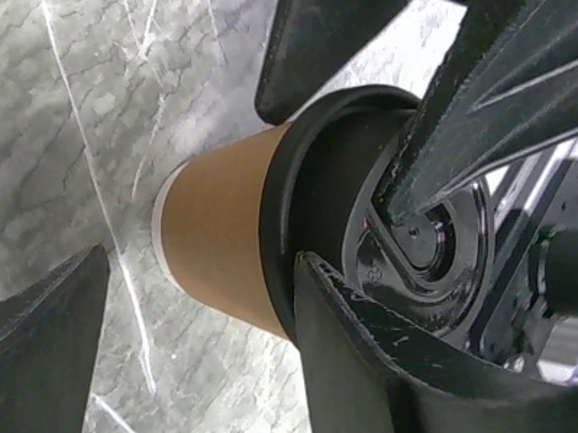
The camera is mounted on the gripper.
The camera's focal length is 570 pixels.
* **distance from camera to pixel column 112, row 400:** 21.4 cm
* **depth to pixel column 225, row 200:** 17.5 cm
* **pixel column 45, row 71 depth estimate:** 19.5 cm
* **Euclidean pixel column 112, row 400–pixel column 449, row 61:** 16.9 cm
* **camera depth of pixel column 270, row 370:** 26.9 cm
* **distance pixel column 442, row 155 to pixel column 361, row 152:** 2.0 cm
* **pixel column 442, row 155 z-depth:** 15.1 cm
